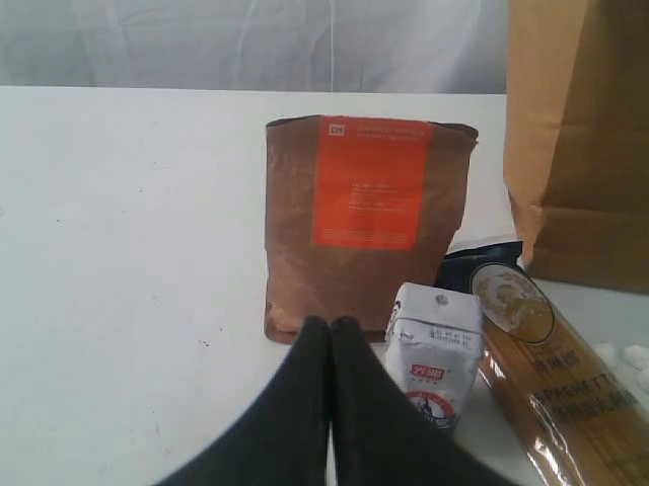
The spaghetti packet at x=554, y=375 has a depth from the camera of 13 in.
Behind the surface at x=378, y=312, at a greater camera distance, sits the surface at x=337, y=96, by 15 in.
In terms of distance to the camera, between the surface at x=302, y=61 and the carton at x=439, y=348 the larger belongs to the surface at x=302, y=61.
